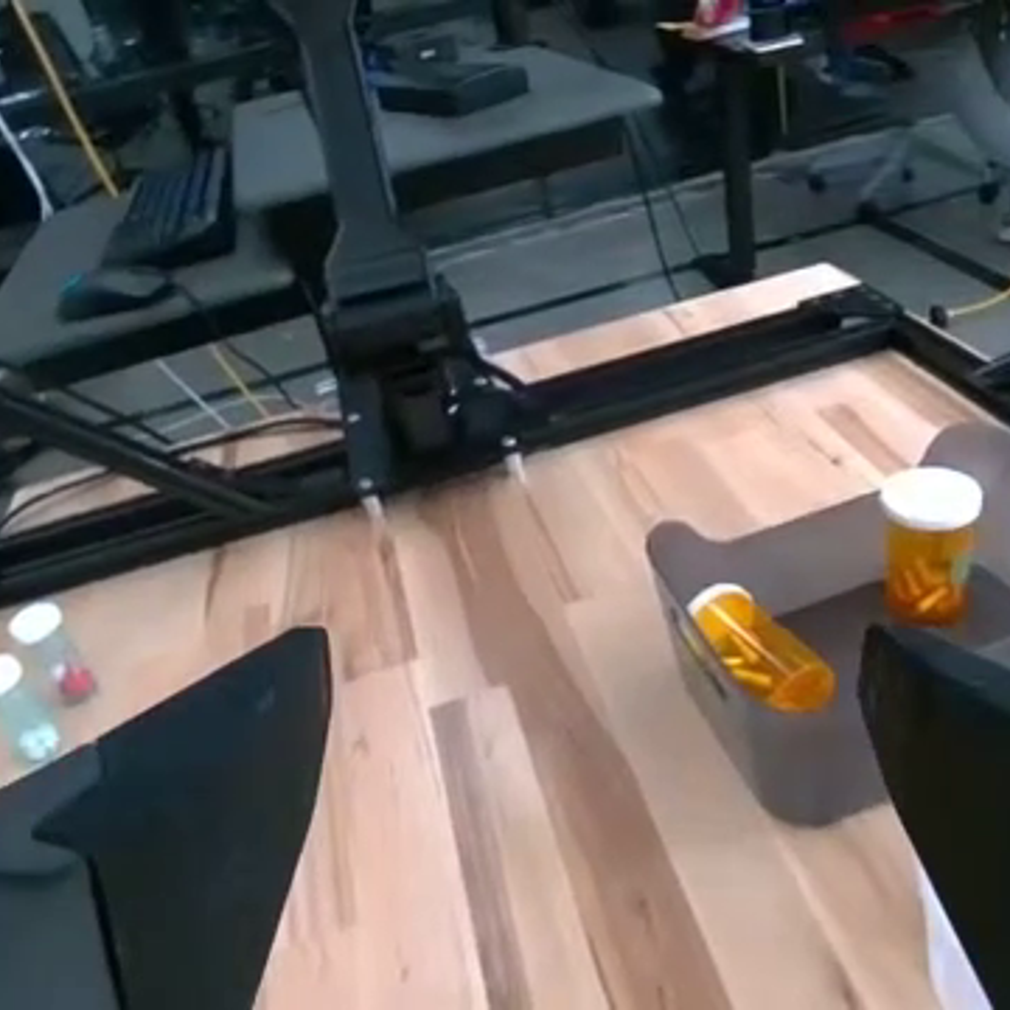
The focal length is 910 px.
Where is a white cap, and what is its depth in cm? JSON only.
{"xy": [930, 495], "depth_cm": 44.4}
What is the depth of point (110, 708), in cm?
54.1
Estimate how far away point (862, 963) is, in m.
0.339
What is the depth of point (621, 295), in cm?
303.5
